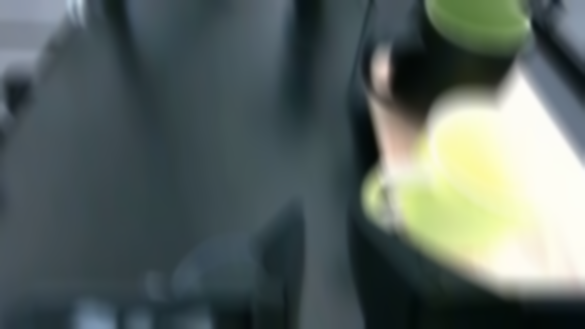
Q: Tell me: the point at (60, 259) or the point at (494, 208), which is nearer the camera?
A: Should be the point at (494, 208).
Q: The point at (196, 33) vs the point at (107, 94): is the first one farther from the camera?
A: yes
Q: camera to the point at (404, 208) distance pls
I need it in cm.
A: It's 23.4 cm away.
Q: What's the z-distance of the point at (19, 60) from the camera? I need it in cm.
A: I'd say 41.1 cm.
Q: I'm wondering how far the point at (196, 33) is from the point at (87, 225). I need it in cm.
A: That's roughly 29.3 cm.
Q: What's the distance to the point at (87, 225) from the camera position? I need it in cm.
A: Its depth is about 28.2 cm.
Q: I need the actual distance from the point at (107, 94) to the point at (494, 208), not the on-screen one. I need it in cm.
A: Straight line: 39.2 cm.
